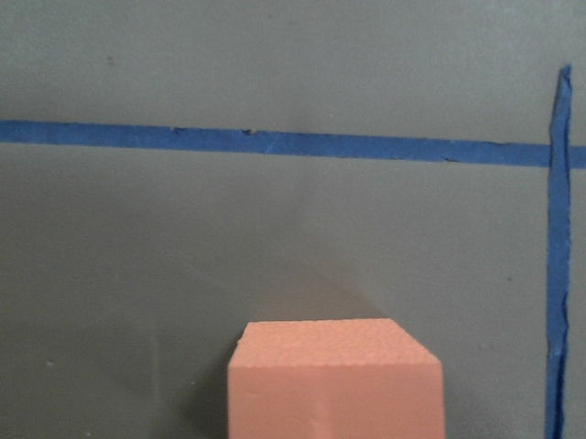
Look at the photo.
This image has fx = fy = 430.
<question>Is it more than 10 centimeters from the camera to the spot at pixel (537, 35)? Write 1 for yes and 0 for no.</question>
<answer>1</answer>
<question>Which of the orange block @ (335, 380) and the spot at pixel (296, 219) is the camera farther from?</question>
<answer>It would be the spot at pixel (296, 219).</answer>
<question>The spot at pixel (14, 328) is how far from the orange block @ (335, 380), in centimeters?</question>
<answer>roughly 14.3 centimeters</answer>
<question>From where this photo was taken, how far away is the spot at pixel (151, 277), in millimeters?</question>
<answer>It's 179 millimeters away.</answer>
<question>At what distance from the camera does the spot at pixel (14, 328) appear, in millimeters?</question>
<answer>Somewhere near 178 millimeters.</answer>
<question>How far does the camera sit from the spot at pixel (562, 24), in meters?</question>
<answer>Roughly 0.186 meters.</answer>
